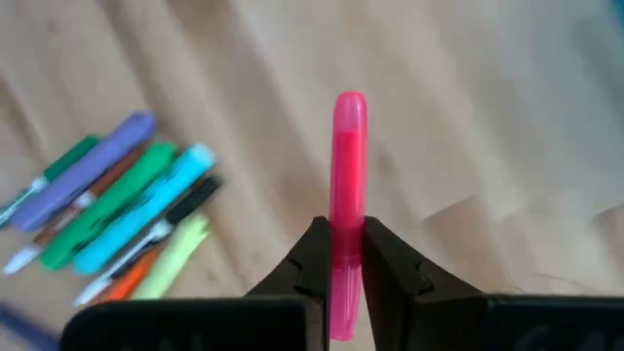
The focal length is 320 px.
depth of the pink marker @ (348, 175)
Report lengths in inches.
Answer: 3.6 in
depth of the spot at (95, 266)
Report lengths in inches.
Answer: 8.5 in
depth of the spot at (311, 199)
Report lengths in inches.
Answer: 8.3 in
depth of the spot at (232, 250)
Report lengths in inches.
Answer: 8.6 in
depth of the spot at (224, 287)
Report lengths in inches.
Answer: 8.7 in
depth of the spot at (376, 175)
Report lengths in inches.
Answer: 8.1 in
